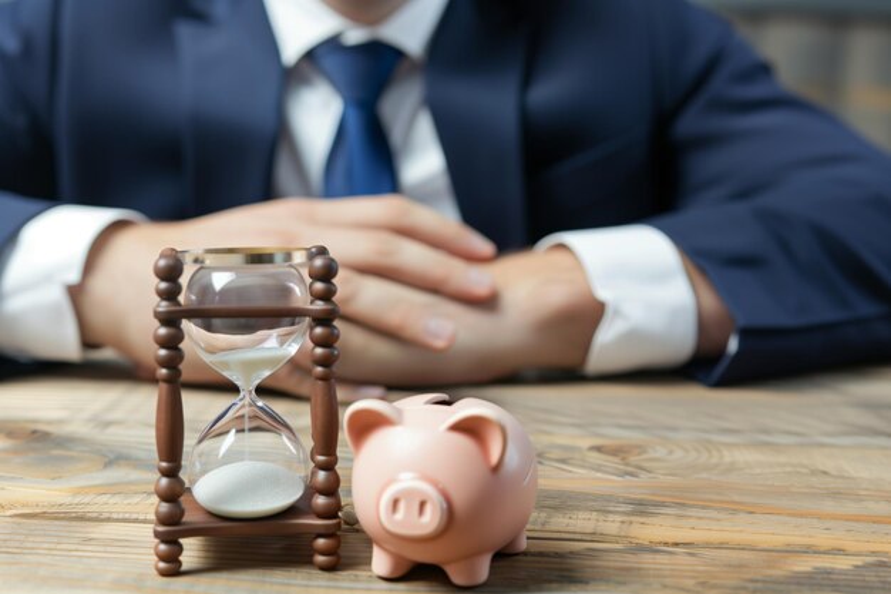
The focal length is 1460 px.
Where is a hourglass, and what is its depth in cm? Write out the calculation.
Location: (248, 432)
Edge pixels: (245, 534), (248, 249)
Size in pixels = √((248 − 245)² + (534 − 249)²) = 285 px
Actual size ≈ 9.9 cm
Distance from the camera = focal length × actual size ÷ size in pixels = 1460 × 9.9 ÷ 285 = 50.7 cm
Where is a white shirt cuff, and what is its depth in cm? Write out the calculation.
Location: (635, 298)
Edge pixels: (605, 228), (665, 368)
Size in pixels = √((665 − 605)² + (368 − 228)²) = 152 px
Actual size ≈ 7.9 cm
Distance from the camera = focal length × actual size ÷ size in pixels = 1460 × 7.9 ÷ 152 = 75.9 cm
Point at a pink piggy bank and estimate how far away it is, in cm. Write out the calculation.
Location: (440, 483)
Edge pixels: (348, 410), (524, 549)
Size in pixels = √((524 − 348)² + (549 − 410)²) = 224 px
Actual size ≈ 7.5 cm
Distance from the camera = focal length × actual size ÷ size in pixels = 1460 × 7.5 ÷ 224 = 48.9 cm
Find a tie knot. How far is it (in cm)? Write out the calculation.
Location: (356, 69)
Edge pixels: (312, 57), (392, 74)
Size in pixels = √((392 − 312)² + (74 − 57)²) = 82 px
Actual size ≈ 5.0 cm
Distance from the camera = focal length × actual size ÷ size in pixels = 1460 × 5.0 ÷ 82 = 89.0 cm
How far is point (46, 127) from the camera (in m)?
0.937
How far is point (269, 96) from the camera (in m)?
0.878
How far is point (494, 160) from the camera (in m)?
0.899
